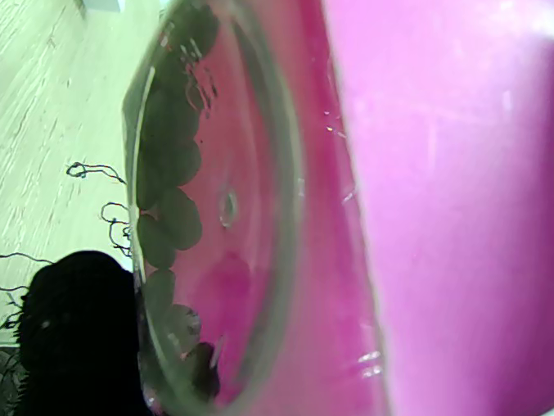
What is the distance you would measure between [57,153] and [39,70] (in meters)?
0.064

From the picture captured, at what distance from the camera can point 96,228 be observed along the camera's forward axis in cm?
47.0

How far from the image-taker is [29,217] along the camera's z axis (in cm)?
29.8

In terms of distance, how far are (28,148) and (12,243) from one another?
0.059m

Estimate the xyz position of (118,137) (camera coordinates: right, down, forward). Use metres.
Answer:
(-0.184, -0.082, 0.553)

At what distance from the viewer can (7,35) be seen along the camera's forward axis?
0.846 ft

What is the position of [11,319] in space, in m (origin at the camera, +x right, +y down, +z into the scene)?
(-0.154, 0.066, 0.274)

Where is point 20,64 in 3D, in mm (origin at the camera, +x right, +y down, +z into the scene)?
(-145, -81, 273)

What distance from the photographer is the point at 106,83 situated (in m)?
0.487

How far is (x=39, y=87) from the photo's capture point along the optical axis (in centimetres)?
30.5

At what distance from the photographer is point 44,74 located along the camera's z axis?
31.4 cm

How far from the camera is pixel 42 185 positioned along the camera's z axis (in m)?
0.318

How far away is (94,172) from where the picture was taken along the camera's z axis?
45.5 centimetres

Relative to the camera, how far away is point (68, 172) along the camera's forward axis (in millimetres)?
374
